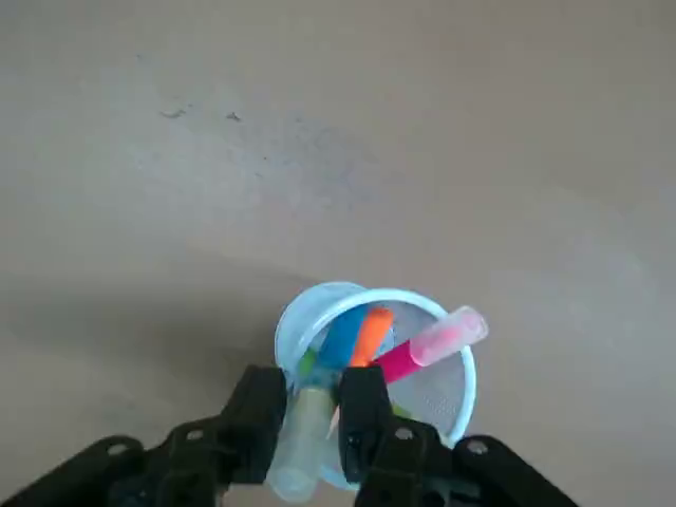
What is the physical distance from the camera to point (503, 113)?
0.294m

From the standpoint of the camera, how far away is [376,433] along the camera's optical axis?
10.7cm

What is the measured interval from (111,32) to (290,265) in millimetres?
169

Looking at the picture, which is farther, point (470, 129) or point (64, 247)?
point (470, 129)

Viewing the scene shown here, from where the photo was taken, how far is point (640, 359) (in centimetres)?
33.0

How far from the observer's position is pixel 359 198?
10.57 inches

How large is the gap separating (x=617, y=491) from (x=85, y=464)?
394mm

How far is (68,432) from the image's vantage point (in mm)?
229

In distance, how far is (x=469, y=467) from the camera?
0.300 feet

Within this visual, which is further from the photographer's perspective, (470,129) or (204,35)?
(470,129)

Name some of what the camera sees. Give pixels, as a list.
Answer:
- clear bluish cup (444, 391)
- blue pen (343, 339)

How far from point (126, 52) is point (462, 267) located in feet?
0.819

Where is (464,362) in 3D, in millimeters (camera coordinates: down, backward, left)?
(52, -202, -61)

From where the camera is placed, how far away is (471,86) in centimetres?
28.7

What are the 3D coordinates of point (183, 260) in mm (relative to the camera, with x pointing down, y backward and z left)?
(1, -243, 94)

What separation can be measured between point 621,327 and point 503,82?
0.215 metres

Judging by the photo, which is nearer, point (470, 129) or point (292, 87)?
point (292, 87)

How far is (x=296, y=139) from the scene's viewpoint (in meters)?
0.258
